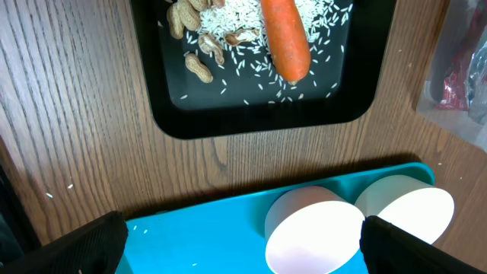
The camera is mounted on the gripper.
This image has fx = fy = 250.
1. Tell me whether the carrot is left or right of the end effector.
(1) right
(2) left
(1)
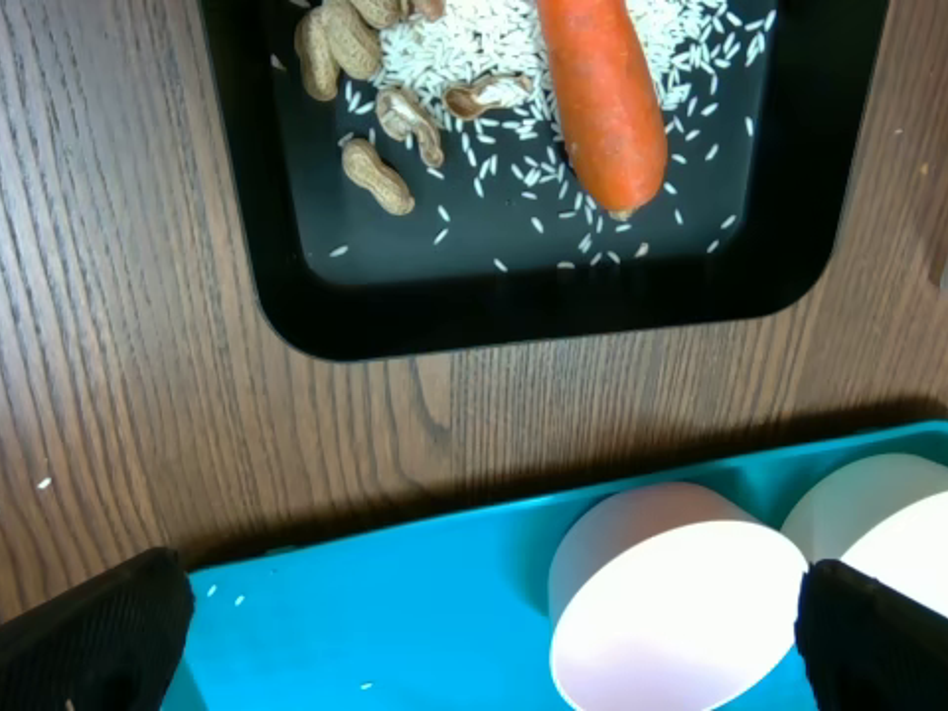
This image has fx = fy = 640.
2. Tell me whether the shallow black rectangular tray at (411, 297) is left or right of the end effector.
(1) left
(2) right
(1)
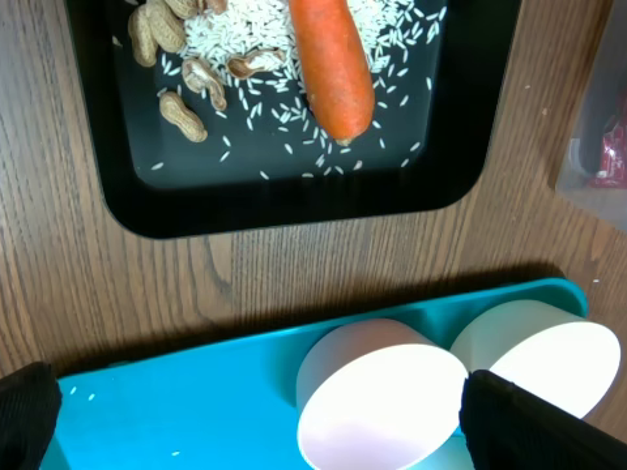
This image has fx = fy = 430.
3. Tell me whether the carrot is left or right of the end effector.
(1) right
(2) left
(1)
